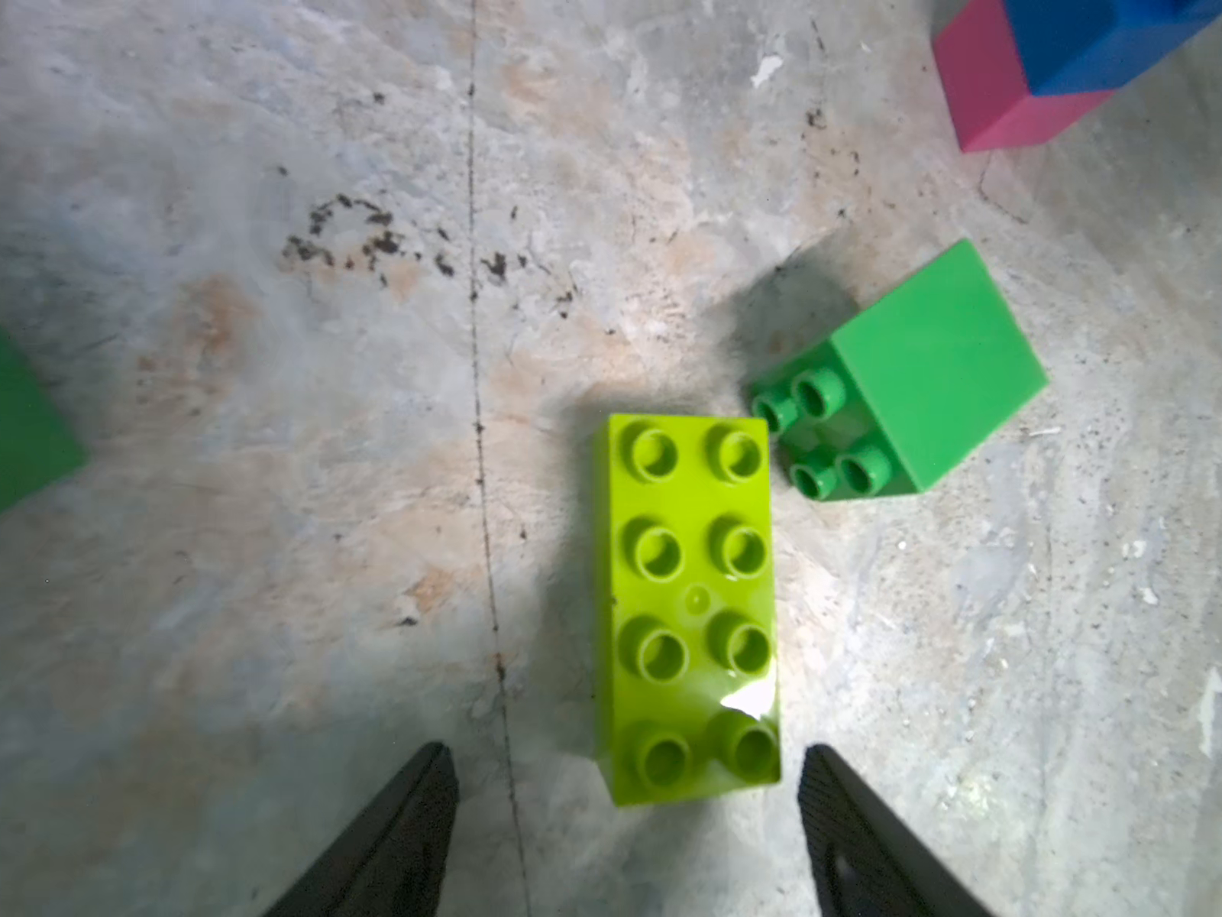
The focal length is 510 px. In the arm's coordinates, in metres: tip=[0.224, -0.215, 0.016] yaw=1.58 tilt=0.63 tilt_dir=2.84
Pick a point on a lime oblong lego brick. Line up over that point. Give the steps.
Lime oblong lego brick: at (688, 608)
Going straight down, the gripper lands at: (627, 758)
Offset right in the image ≈ 0.009 m
Offset up in the image ≈ 0.026 m
Image right, in the arm's axes = (cos(yaw), sin(yaw)) = (cos(1.58), sin(1.58)) = (-0.009, 1.000)
Image up, in the arm's axes = (-sin(yaw), cos(yaw)) = (-1.000, -0.009)
Move = offset right × image right + offset up × image up = 0.009 × (-0.009, 1.000) + 0.026 × (-1.000, -0.009) = (-0.026, 0.009) m
Goal = tip + move = (0.224, -0.215) + (-0.026, 0.009) = (0.198, -0.206) m
Length of the move = √((-0.026)² + 0.009²) = 0.028 m
Lined up before moving (within 0.02 m)? 0.028 ≥ 0.02, so no
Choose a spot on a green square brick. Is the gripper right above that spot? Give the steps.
Green square brick: at (912, 380)
Going straight down, the gripper lands at: (627, 758)
Offset right in the image ≈ 0.051 m
Offset up in the image ≈ 0.066 m
Image right, in the arm's axes = (cos(yaw), sin(yaw)) = (cos(1.58), sin(1.58)) = (-0.009, 1.000)
Image up, in the arm's axes = (-sin(yaw), cos(yaw)) = (-1.000, -0.009)
Move = offset right × image right + offset up × image up = 0.051 × (-0.009, 1.000) + 0.066 × (-1.000, -0.009) = (-0.066, 0.050) m
Goal = tip + move = (0.224, -0.215) + (-0.066, 0.050) = (0.158, -0.165) m
Length of the move = √((-0.066)² + 0.050²) = 0.083 m
Lined up (within 0.02 m)? 0.083 ≥ 0.02, so no
